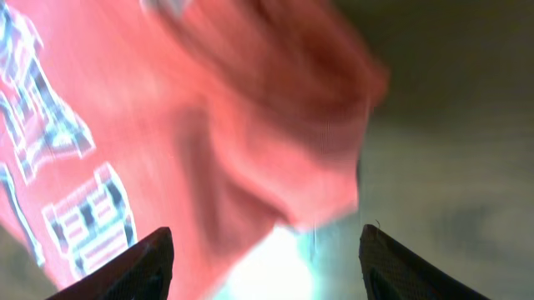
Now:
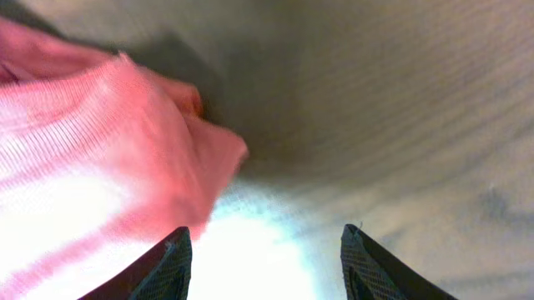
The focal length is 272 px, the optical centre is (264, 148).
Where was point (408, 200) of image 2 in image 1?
[529, 165]
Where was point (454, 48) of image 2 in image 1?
out of view
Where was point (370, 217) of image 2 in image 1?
[482, 170]
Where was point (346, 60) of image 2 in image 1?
out of view
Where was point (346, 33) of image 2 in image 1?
out of view
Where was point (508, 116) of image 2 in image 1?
out of view
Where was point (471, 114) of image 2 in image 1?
out of view
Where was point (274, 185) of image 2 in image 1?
[403, 111]
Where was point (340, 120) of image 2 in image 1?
[496, 66]
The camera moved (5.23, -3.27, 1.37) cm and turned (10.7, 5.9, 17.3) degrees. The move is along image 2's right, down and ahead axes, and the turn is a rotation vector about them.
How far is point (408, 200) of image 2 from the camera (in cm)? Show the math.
In image 1: (529, 165)
Lens distortion: small
Corrected for the turn = (529, 165) rotated by (-10.7, -5.9, -17.3) degrees = (481, 143)
Disparity in x = 481 - 408 = 73 px
Pixels from centre = 481 - 264 = 217 px
Depth = (focal length × move right - pixels from centre × move ahead) / disparity = (272 × 5.23 - 217 × 1.37) / 73 = (1422.56 - 297.29) / 73 = 1125.27 / 73 = 15.4 cm
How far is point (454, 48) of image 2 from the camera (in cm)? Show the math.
In image 1: out of view, so can't triangulate
Estimated depth ≈ 14.8 cm
